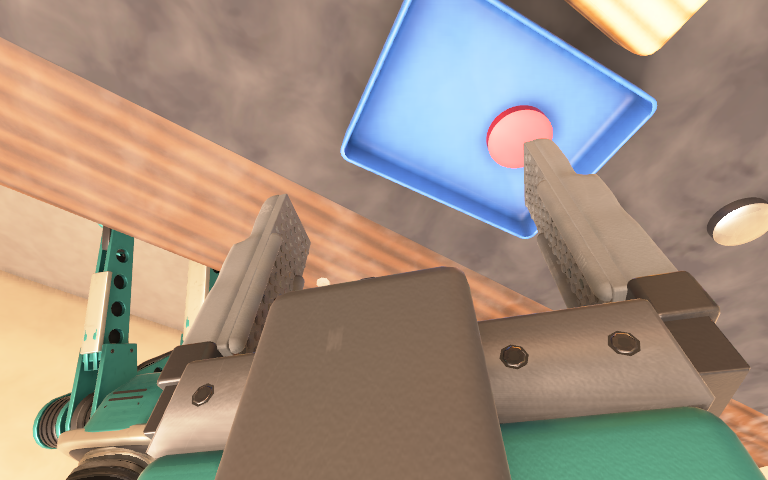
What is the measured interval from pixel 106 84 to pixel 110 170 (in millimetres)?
78

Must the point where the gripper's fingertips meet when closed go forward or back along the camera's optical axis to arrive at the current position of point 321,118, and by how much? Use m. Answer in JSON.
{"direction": "forward", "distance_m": 0.106}

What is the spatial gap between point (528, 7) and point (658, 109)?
0.114 m

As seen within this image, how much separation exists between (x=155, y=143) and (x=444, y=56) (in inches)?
8.78

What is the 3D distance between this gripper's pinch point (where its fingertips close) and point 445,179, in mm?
138

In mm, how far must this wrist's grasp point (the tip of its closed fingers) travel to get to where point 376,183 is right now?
141

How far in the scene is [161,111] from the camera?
0.870ft

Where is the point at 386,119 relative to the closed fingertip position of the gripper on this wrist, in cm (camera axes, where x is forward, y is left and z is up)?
(10.1, 0.7, 6.5)

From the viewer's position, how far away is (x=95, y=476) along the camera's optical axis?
49.5cm

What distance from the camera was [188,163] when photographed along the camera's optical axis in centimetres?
29.8

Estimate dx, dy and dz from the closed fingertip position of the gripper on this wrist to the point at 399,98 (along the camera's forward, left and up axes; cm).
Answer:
(9.2, -0.1, 7.6)

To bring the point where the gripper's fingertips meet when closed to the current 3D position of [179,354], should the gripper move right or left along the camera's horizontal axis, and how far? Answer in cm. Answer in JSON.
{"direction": "left", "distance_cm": 6.2}

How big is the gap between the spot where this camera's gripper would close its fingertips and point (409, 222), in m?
0.161

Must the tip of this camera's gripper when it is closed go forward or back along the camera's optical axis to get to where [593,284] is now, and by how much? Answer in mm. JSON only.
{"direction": "back", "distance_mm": 70}

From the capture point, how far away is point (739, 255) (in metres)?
0.324

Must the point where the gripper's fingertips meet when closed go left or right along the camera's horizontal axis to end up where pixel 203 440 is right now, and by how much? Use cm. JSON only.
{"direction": "left", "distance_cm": 4.2}

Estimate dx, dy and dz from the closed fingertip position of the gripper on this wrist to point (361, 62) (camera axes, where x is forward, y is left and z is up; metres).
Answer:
(0.081, 0.023, 0.095)

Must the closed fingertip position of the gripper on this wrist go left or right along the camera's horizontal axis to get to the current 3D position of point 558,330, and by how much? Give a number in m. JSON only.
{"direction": "right", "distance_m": 0.022}

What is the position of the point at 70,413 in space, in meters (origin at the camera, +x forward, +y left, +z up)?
(0.607, 0.505, -0.280)

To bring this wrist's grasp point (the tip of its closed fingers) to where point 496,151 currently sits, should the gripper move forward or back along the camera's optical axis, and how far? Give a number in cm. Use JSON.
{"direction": "forward", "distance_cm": 10.1}
